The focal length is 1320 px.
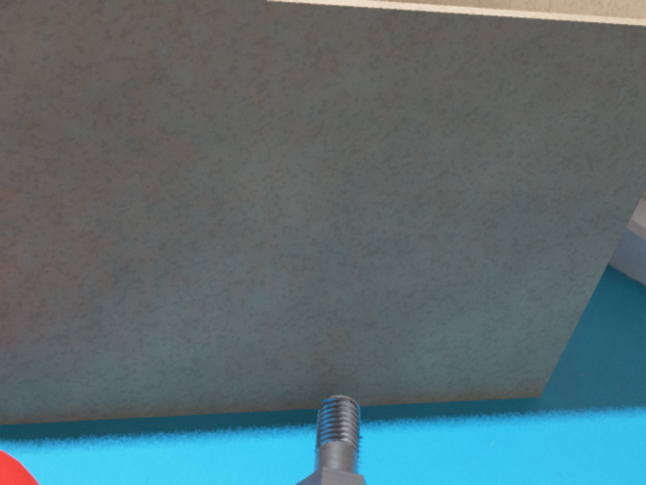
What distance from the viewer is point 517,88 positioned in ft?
1.74

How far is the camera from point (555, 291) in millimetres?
623

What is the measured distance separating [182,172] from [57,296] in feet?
0.25

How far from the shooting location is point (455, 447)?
2.079 ft

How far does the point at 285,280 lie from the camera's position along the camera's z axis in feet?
1.86

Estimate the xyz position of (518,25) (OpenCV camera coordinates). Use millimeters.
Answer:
(75, -83, 508)

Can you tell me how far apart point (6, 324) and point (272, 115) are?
141 mm

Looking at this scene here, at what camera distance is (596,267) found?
2.032 feet

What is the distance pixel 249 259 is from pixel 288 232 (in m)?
0.02

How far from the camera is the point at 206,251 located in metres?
0.54

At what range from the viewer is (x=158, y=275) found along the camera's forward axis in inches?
21.35

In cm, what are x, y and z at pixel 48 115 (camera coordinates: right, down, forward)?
(-9.9, -4.5, 47.4)

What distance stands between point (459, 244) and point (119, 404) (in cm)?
16.7

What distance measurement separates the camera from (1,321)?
53.5 centimetres

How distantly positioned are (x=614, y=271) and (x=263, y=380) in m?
0.27

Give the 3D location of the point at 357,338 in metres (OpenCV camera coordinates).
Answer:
(0.016, 0.044, 0.605)

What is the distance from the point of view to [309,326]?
1.935 feet
